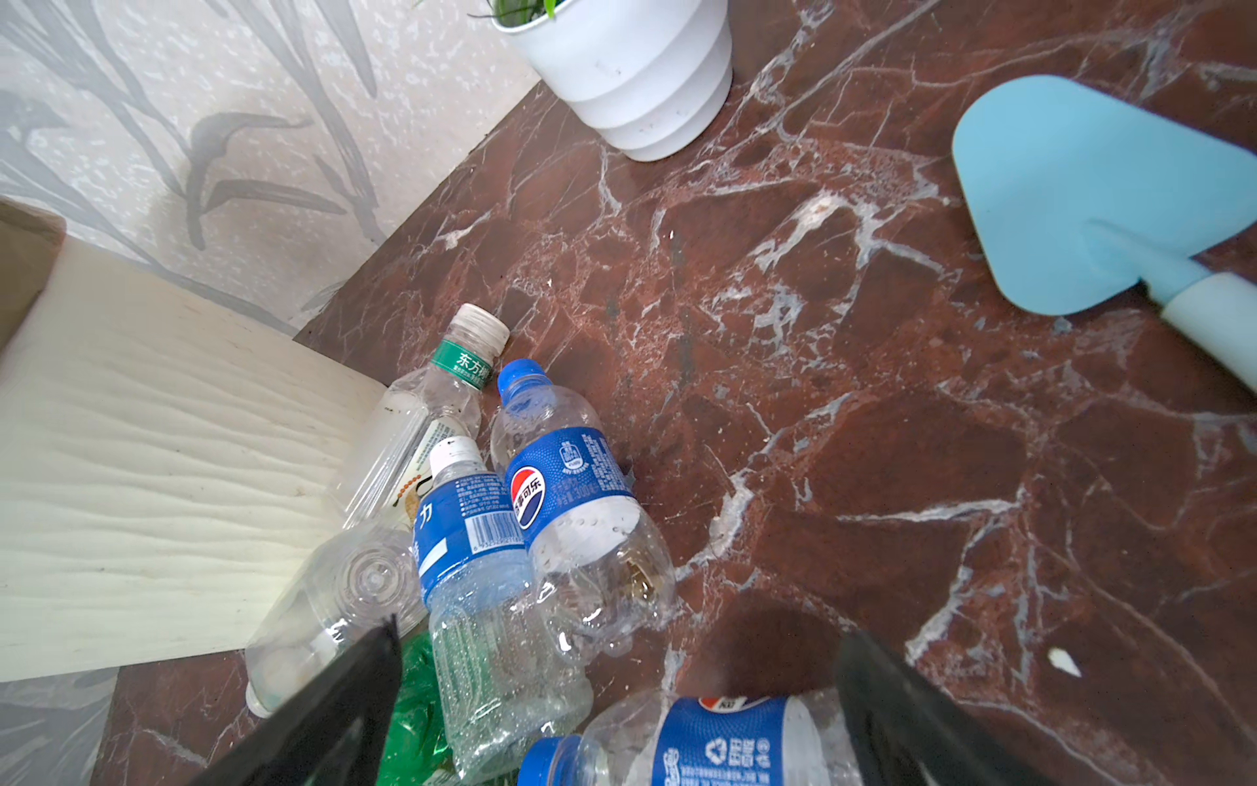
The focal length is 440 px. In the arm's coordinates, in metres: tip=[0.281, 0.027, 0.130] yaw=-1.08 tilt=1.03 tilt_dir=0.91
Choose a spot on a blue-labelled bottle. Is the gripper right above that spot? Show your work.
Blue-labelled bottle: at (713, 743)
Spot straight below the gripper: (769, 630)
Error right in the image ≈ -0.006 m
Error up in the image ≈ -0.028 m
Image right, in the arm's axes = (cos(yaw), sin(yaw)) = (cos(-1.08), sin(-1.08)) = (0.471, -0.882)
Image up, in the arm's axes = (-sin(yaw), cos(yaw)) = (0.882, 0.471)
Move = error right · image right + error up · image up = -0.006 · (0.471, -0.882) + (-0.028) · (0.882, 0.471) = (-0.028, -0.008) m
Target = tip + move = (0.281, 0.027) + (-0.028, -0.008) = (0.253, 0.019) m
Distance to move = √((-0.028)² + (-0.008)²) = 0.029 m
Lined up (within 0.02 m)? 0.029 ≥ 0.02, so no
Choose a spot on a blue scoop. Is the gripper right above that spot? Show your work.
Blue scoop: at (1089, 198)
Spot straight below the gripper: (769, 630)
Error right in the image ≈ 0.142 m
Error up in the image ≈ 0.136 m
Image right, in the arm's axes = (cos(yaw), sin(yaw)) = (cos(-1.08), sin(-1.08)) = (0.471, -0.882)
Image up, in the arm's axes = (-sin(yaw), cos(yaw)) = (0.882, 0.471)
Move = error right · image right + error up · image up = 0.142 · (0.471, -0.882) + 0.136 · (0.882, 0.471) = (0.187, -0.061) m
Target = tip + move = (0.281, 0.027) + (0.187, -0.061) = (0.468, -0.034) m
Distance to move = √(0.187² + (-0.061)²) = 0.197 m
Lined up (within 0.02 m)? 0.197 ≥ 0.02, so no
